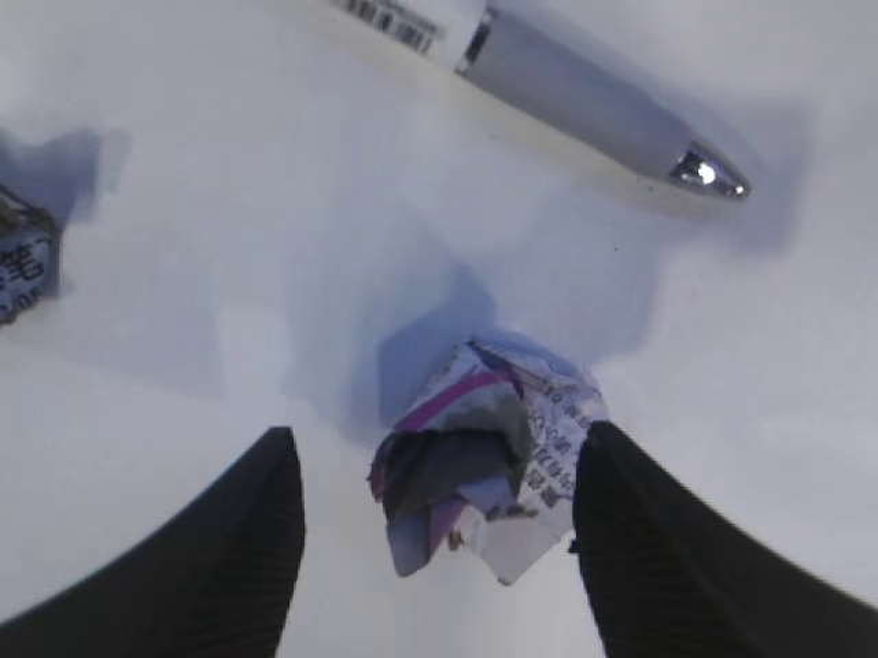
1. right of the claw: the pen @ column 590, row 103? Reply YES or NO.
YES
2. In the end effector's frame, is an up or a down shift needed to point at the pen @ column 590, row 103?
up
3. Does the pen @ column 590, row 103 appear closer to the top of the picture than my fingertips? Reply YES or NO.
YES
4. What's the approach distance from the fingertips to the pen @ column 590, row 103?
roughly 1.3cm
